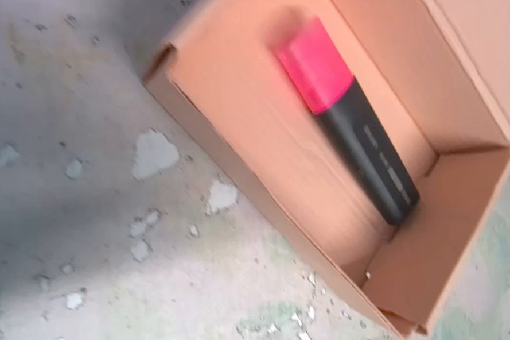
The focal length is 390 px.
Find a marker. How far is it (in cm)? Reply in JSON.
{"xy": [310, 58], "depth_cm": 17.4}
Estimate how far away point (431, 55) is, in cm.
18.3
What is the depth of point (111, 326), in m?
0.156
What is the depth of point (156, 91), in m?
0.152
